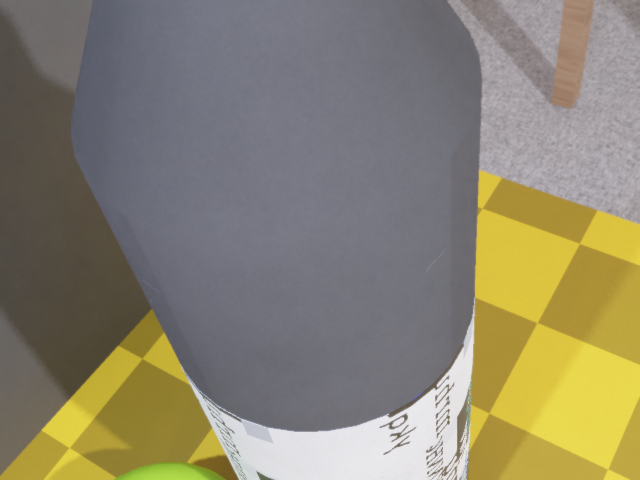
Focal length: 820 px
**What's the depth of the point at (418, 347) in this frame? [centimeters] Digits only.**
19.3

**Need to know the nearer one: the point at (21, 297) or the point at (447, 386).**
point at (447, 386)

**i need the depth for the point at (27, 209)
[centimeters] Digits only.**
33.3

**What's the camera depth reading for the point at (40, 97)? [centimeters] Digits only.**
31.6

**Judging from the image, how far is the point at (21, 297) from the point at (40, 97)? [centimeters] Digits only.**
8.8

**Judging from the image, how far is the point at (447, 386) from the point at (429, 127)? [centimeters] Digits only.**
9.4

**distance from camera to the point at (341, 171)? [centimeters] Digits only.**
14.4

**In this picture, how far from the camera is the point at (429, 127)? [centimeters] Digits only.**
15.1

